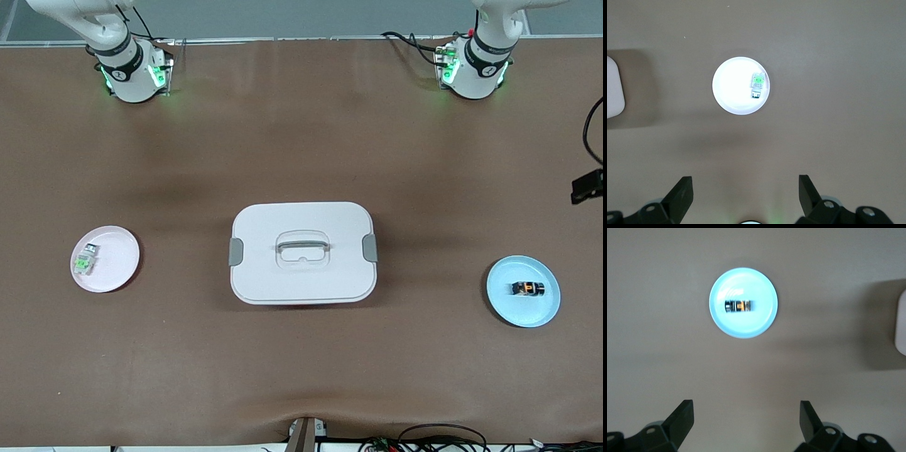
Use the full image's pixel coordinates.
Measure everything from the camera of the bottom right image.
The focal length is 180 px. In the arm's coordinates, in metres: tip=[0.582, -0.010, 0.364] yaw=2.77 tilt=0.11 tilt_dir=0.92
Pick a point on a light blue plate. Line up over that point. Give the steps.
Light blue plate: at (747, 325)
Spot straight below the gripper: (758, 338)
Error right in the image ≈ -0.031 m
Error up in the image ≈ 0.038 m
Image right, in the arm's axes = (cos(yaw), sin(yaw)) = (cos(2.77), sin(2.77)) = (-0.932, 0.363)
Image up, in the arm's axes = (-sin(yaw), cos(yaw)) = (-0.363, -0.932)
Move = error right · image right + error up · image up = -0.031 · (-0.932, 0.363) + 0.038 · (-0.363, -0.932) = (0.015, -0.047) m
Goal = tip + move = (0.582, -0.010) + (0.015, -0.047) = (0.597, -0.057) m
Length of the move = √(0.015² + (-0.047)²) = 0.049 m
Lined up already (within 0.02 m)? 0.049 ≥ 0.02, so no
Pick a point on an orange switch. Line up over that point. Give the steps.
Orange switch: at (738, 306)
Spot straight below the gripper: (758, 338)
Error right in the image ≈ -0.050 m
Error up in the image ≈ 0.093 m
Image right, in the arm's axes = (cos(yaw), sin(yaw)) = (cos(2.77), sin(2.77)) = (-0.932, 0.363)
Image up, in the arm's axes = (-sin(yaw), cos(yaw)) = (-0.363, -0.932)
Move = error right · image right + error up · image up = -0.050 · (-0.932, 0.363) + 0.093 · (-0.363, -0.932) = (0.013, -0.105) m
Goal = tip + move = (0.582, -0.010) + (0.013, -0.105) = (0.595, -0.115) m
Length of the move = √(0.013² + (-0.105)²) = 0.106 m
Lined up already (within 0.02 m)? 0.106 ≥ 0.02, so no
